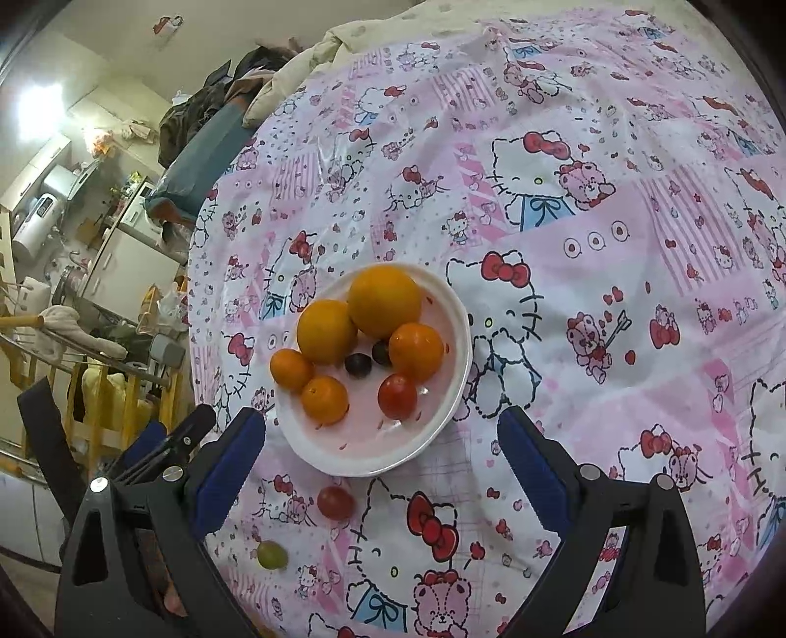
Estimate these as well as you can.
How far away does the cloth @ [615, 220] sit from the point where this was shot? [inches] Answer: Approximately 6.9 inches.
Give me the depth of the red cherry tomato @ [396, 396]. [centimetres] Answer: Approximately 22.1 centimetres.
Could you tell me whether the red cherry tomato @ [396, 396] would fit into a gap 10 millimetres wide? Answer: No.
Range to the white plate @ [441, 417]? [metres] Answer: Approximately 0.199 metres.
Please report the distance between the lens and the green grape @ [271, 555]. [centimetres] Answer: Approximately 22.3 centimetres.
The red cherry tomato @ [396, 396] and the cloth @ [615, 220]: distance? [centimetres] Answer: Approximately 22.5 centimetres.
